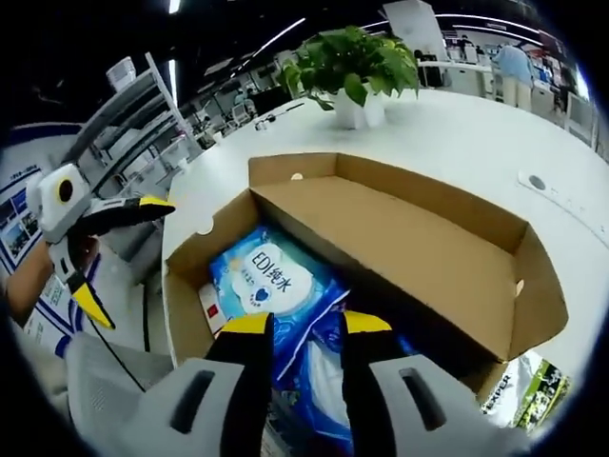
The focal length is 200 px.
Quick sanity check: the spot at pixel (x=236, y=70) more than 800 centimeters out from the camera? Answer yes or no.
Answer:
No.
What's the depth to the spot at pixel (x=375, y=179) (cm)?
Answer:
Roughly 26.3 centimeters.
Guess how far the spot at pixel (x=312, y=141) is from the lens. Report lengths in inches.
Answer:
Roughly 21.1 inches.
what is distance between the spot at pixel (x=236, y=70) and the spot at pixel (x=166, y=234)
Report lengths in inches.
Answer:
Roughly 249.9 inches.
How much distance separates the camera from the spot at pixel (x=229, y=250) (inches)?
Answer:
Roughly 10.1 inches.
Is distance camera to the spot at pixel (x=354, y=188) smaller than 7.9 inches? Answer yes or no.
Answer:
No.
